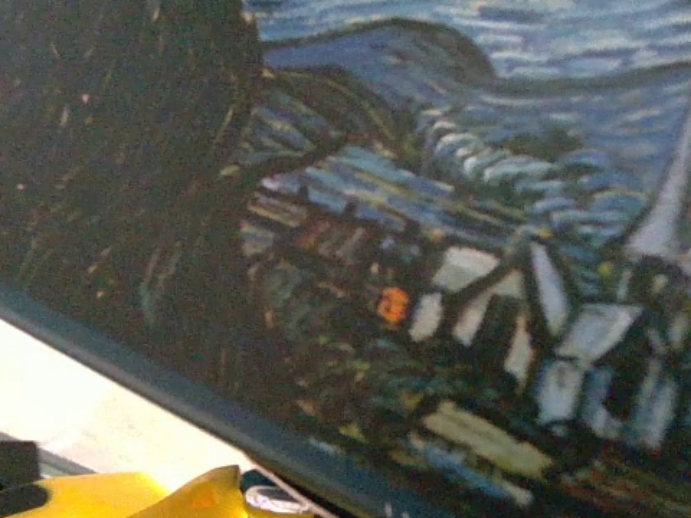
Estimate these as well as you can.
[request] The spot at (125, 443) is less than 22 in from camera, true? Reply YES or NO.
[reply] YES
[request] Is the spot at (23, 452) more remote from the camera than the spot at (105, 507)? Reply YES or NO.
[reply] YES
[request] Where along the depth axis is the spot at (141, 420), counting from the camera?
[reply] 12.6 in
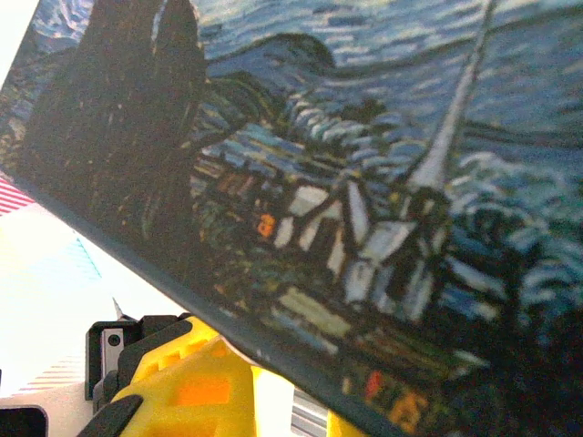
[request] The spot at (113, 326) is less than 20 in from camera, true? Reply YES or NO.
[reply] YES
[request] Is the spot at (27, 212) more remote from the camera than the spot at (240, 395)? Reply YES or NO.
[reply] YES
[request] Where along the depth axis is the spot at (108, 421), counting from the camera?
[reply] 2.3 in
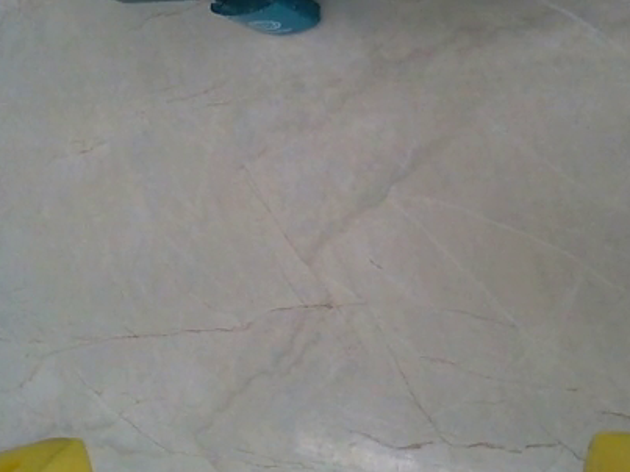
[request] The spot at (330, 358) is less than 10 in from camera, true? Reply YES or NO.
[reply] YES
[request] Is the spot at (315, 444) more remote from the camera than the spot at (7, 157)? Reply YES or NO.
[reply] NO
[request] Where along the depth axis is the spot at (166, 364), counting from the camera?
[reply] 9.9 in
